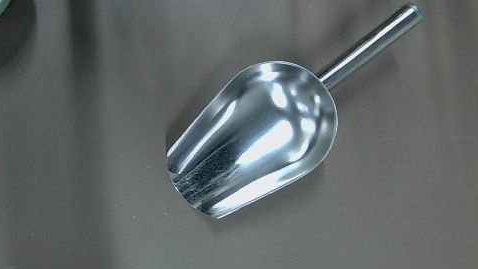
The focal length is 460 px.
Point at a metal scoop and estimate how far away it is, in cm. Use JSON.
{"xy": [268, 127], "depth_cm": 39.3}
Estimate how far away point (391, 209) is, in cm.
41.2
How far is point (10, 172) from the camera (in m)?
0.40
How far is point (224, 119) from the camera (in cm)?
38.9
